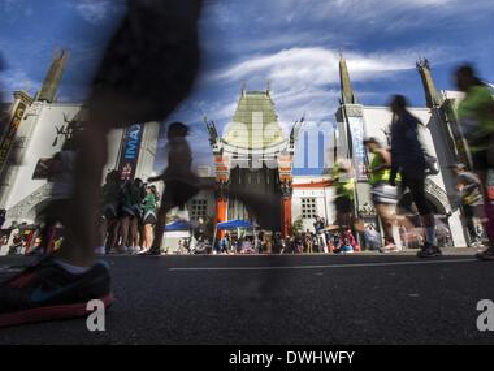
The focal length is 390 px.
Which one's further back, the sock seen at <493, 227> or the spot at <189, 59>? the sock seen at <493, 227>
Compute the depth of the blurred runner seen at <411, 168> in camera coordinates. 3.62m
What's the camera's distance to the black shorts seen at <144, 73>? 1.41m
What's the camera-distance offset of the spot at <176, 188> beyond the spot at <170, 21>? 0.37m
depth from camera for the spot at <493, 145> 3.05m
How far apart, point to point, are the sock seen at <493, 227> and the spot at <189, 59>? 2.80m
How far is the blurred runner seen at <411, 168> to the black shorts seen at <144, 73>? 2.78m
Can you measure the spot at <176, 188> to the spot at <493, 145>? 2.46m
